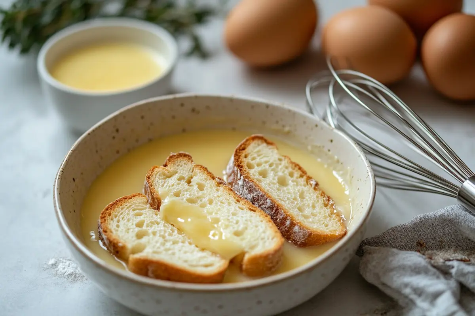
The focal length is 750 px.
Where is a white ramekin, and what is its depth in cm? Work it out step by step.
Position in the image: (102, 102)
Edges: (44, 95), (171, 36)
Size in pixels = sqrt((171 - 44)^2 + (95 - 36)^2) = 140 px
Real size ≈ 9.1 cm
Depth = focal length * real size / size in pixels = 750 * 9.1 / 140 = 48.8 cm
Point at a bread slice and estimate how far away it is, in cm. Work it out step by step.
Position in the image: (219, 210)
Edges: (156, 166), (280, 258)
Size in pixels = sqrt((280 - 156)^2 + (258 - 166)^2) = 154 px
Real size ≈ 7.8 cm
Depth = focal length * real size / size in pixels = 750 * 7.8 / 154 = 38.0 cm
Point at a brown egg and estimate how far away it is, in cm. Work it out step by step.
Position in the image: (371, 42)
Edges: (324, 27), (415, 57)
Size in pixels = sqrt((415 - 324)^2 + (57 - 27)^2) = 96 px
Real size ≈ 6.2 cm
Depth = focal length * real size / size in pixels = 750 * 6.2 / 96 = 48.4 cm
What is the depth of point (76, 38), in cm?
52.1
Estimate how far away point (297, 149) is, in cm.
43.5
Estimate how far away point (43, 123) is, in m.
0.500
